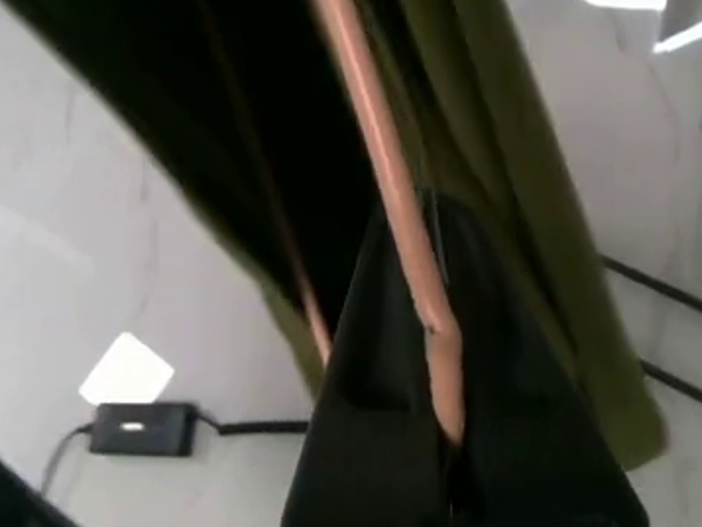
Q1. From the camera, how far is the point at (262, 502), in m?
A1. 1.16

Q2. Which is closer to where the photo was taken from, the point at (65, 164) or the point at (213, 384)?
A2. point at (213, 384)

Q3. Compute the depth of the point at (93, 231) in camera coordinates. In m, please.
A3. 1.49

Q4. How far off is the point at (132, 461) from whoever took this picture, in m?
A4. 1.25

